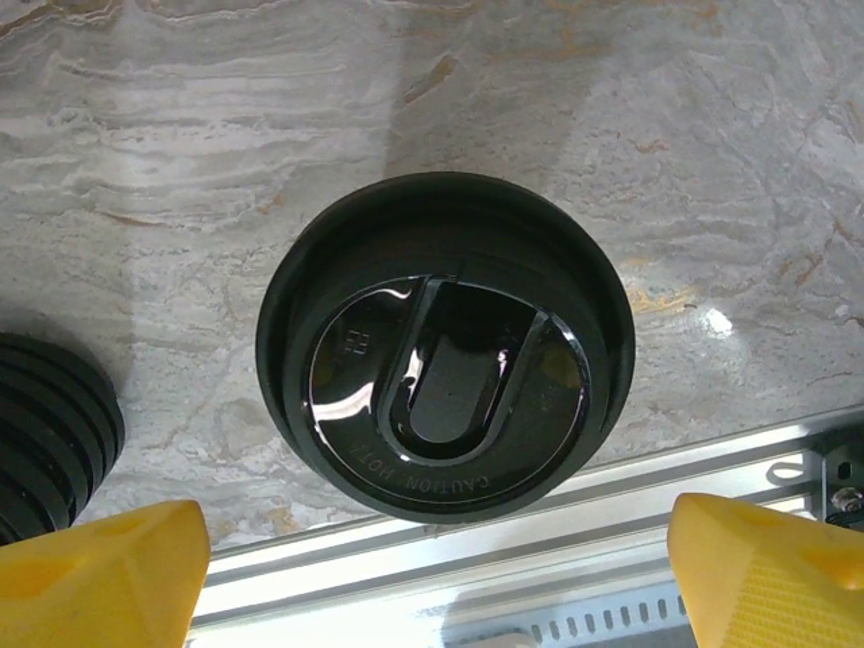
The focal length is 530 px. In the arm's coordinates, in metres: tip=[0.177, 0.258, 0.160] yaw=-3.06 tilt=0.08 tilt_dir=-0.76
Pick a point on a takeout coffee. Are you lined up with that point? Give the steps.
Takeout coffee: at (446, 365)
Going straight down, the gripper lands at: (444, 443)
Error right in the image ≈ 0.001 m
Error up in the image ≈ 0.020 m
Image right, in the arm's axes = (cos(yaw), sin(yaw)) = (cos(-3.06), sin(-3.06)) = (-0.997, -0.082)
Image up, in the arm's axes = (-sin(yaw), cos(yaw)) = (0.082, -0.997)
Move = error right × image right + error up × image up = 0.001 × (-0.997, -0.082) + 0.020 × (0.082, -0.997) = (0.001, -0.020) m
Target = tip + move = (0.177, 0.258) + (0.001, -0.020) = (0.178, 0.238) m
Distance to move = √(0.001² + (-0.020)²) = 0.02002 m
Lined up (within 0.02 m)? 0.02002 ≥ 0.02, so no
